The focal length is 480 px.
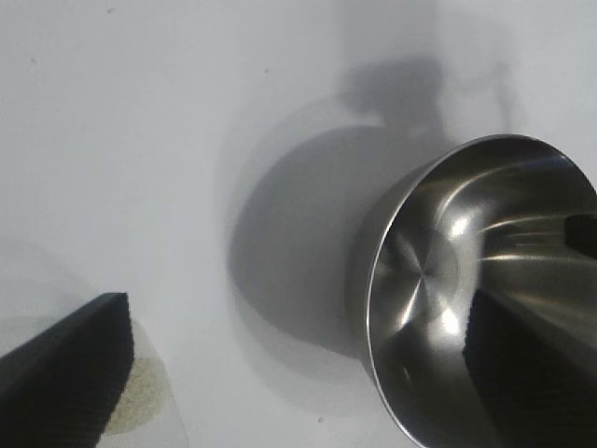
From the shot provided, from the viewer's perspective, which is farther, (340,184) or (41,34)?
(340,184)

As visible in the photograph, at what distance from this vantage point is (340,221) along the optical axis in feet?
1.204

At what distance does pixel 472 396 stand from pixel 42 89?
340 millimetres

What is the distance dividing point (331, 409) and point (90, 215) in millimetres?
228

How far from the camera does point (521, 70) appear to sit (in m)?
0.436

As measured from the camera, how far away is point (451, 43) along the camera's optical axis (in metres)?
0.406

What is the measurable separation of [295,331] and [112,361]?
25.4 cm

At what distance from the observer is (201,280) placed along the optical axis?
33.2 cm

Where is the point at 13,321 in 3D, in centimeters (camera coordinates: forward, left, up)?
(28.7, 17.2, -6.5)

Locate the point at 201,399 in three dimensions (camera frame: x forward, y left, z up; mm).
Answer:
(336, 72, -131)

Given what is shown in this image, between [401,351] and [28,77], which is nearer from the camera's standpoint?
[28,77]

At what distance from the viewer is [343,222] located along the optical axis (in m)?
0.368

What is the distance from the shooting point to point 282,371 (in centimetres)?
35.8

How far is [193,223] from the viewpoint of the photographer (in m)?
0.328

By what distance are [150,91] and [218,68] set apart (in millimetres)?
49

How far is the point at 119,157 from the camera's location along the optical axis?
0.309 m

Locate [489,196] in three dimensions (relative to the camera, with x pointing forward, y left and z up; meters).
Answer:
(0.352, -0.134, 0.011)

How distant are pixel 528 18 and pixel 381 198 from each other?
230 mm

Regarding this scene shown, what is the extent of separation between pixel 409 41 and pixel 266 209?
181mm

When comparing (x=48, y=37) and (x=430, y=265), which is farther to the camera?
(x=430, y=265)

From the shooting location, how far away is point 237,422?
347mm
